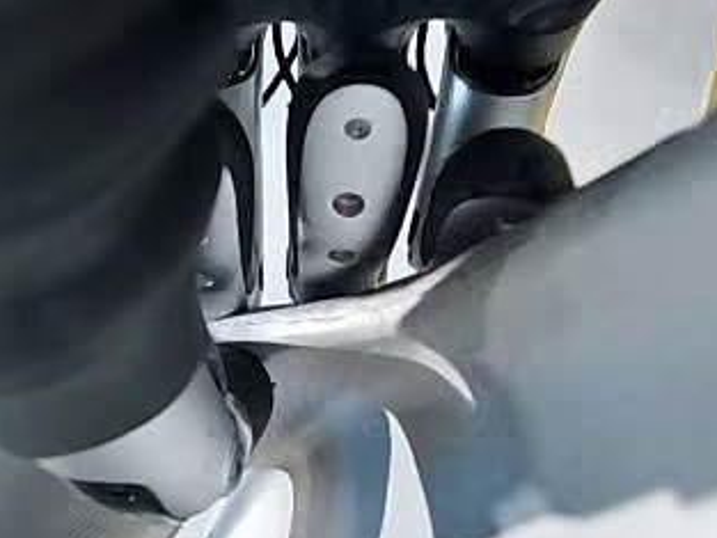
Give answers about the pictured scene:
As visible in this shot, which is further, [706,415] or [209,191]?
[706,415]

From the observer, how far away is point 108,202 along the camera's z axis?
2.13 inches

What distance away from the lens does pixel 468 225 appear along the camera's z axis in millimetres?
120

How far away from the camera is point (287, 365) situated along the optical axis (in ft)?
0.430

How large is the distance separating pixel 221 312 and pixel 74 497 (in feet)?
0.172

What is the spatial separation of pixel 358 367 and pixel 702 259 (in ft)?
0.190

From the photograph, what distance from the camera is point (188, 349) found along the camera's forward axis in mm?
79

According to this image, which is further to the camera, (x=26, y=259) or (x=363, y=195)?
(x=363, y=195)

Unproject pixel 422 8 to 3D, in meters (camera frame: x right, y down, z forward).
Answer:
(0.007, -0.028, 0.077)

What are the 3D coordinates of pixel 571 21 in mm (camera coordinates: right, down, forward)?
(25, -30, 89)

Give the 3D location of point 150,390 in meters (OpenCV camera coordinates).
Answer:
(-0.024, 0.014, 0.075)

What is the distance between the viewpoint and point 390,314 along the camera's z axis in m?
0.125

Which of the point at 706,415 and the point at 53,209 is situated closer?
the point at 53,209

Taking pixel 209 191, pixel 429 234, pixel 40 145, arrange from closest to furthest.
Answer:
1. pixel 40 145
2. pixel 209 191
3. pixel 429 234

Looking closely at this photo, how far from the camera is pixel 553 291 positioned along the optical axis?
0.109 m

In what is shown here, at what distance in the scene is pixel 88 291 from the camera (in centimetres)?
5.9

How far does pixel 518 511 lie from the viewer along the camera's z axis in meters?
0.113

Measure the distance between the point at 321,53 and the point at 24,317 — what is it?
53 millimetres

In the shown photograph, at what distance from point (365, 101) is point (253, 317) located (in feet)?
0.159

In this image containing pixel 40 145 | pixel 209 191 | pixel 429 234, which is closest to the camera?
pixel 40 145

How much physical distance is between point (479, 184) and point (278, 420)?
6.1cm

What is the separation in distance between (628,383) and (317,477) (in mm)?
60

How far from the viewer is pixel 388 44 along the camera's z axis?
91 mm
